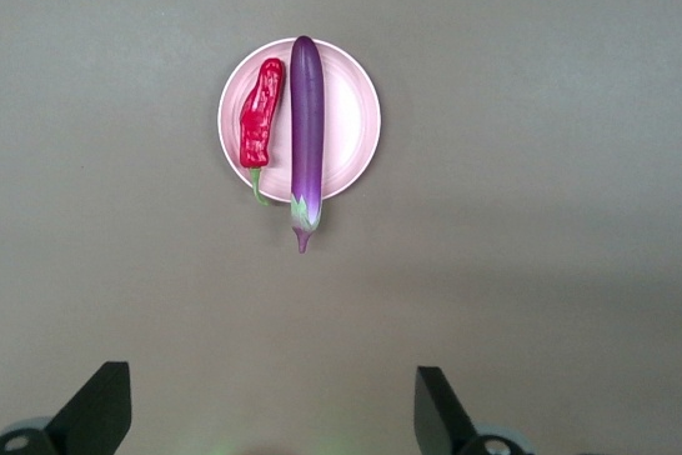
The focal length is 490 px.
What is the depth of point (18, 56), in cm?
61.4
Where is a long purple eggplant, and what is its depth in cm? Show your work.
Location: (306, 80)
Edges: (306, 36), (308, 238)
Apparent size = sqrt((308 - 306)^2 + (238 - 36)^2) = 202 px
True size: about 23.3 cm
Depth = focal length * true size / apparent size = 490 * 23.3 / 202 = 56.5 cm
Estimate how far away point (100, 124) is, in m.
0.626
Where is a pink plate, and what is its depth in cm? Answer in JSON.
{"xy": [351, 96], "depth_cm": 59.4}
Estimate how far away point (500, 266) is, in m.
0.633
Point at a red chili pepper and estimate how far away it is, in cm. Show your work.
Location: (262, 100)
Edges: (251, 179), (266, 60)
Apparent size = sqrt((266 - 251)^2 + (179 - 60)^2) = 120 px
True size: about 14.4 cm
Depth = focal length * true size / apparent size = 490 * 14.4 / 120 = 58.8 cm
